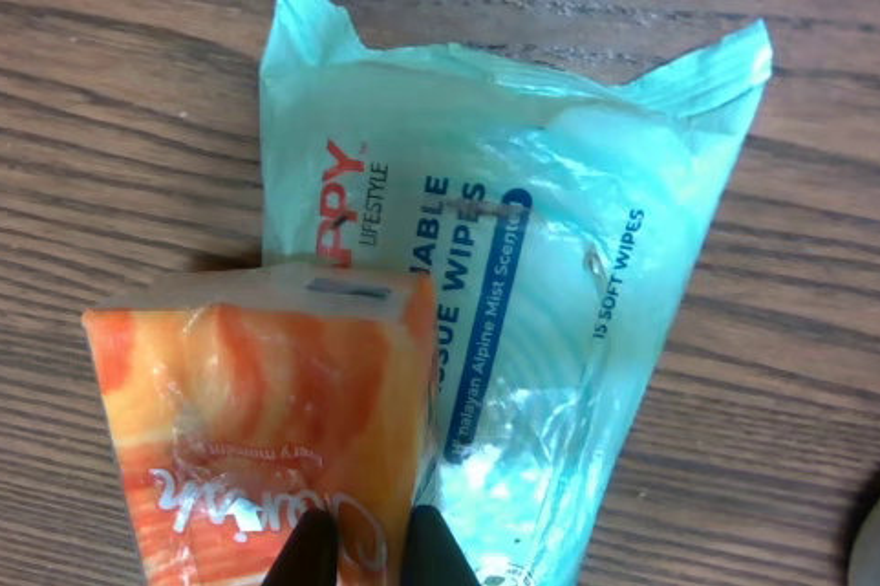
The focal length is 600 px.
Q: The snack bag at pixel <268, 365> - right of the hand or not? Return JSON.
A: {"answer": false}
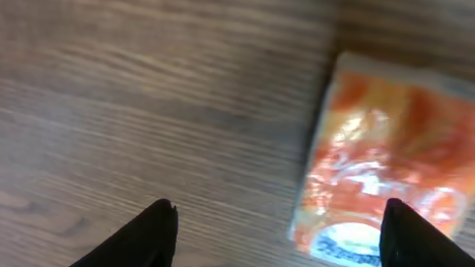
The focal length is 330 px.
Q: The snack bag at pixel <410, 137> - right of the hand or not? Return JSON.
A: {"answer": true}
